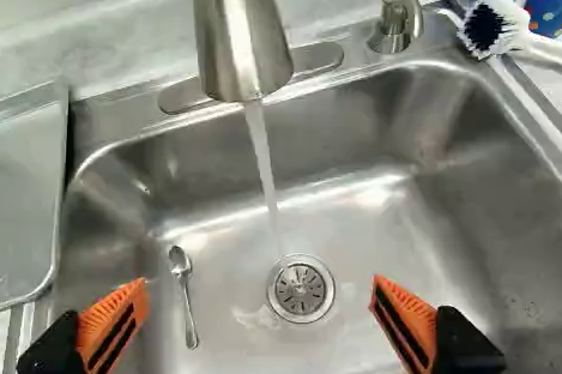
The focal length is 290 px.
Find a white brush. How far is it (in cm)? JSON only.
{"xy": [494, 29], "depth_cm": 31.3}
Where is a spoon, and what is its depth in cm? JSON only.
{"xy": [180, 260], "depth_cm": 50.7}
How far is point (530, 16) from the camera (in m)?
0.328
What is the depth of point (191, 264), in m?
0.515
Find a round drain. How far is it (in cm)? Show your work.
Pixel: (300, 299)
Edges: (300, 254), (300, 323)
Size in pixels = 323 - 254 = 69 px
Actual size: about 11.2 cm
Depth = focal length * actual size / size in pixels = 290 * 11.2 / 69 = 47.1 cm
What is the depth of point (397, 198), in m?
0.498
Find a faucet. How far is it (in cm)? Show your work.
Pixel: (243, 56)
Edges: (195, 12), (276, 4)
Size in pixels = sqrt((276 - 195)^2 + (12 - 4)^2) = 81 px
Actual size: about 4.2 cm
Depth = focal length * actual size / size in pixels = 290 * 4.2 / 81 = 15.0 cm
